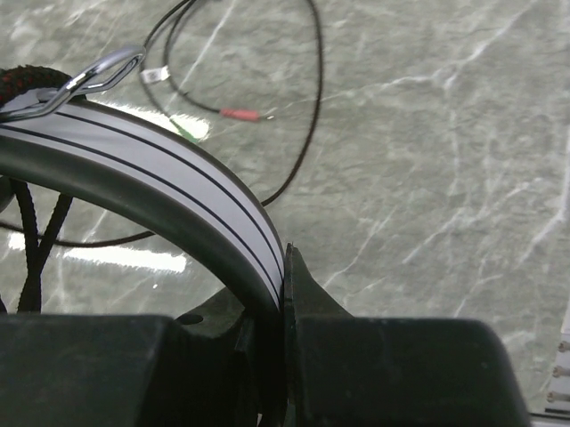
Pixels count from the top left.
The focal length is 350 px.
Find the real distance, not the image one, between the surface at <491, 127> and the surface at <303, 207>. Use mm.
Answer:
207
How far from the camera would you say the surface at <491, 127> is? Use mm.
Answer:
351
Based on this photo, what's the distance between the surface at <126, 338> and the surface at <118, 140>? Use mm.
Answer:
58
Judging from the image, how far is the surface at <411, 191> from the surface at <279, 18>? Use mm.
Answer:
209
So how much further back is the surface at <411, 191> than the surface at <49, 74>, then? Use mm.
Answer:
270
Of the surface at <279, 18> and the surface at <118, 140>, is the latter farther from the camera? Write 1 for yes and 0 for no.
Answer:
0
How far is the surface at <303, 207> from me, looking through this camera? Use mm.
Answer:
340
